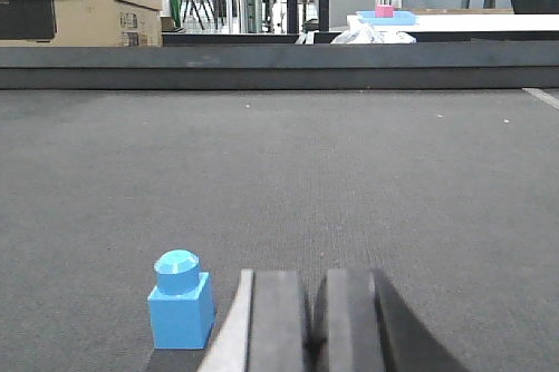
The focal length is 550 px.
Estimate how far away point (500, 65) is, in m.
1.016
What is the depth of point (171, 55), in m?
1.021
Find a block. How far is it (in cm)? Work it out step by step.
Pixel: (181, 302)
Opposite edges: (181, 250), (181, 349)
Size in pixels = 349 - 250 = 99 px
Physical size: about 6.3 cm
Distance from the camera = focal length * physical size / size in pixels = 550 * 6.3 / 99 = 35.0 cm
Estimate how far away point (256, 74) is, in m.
1.023
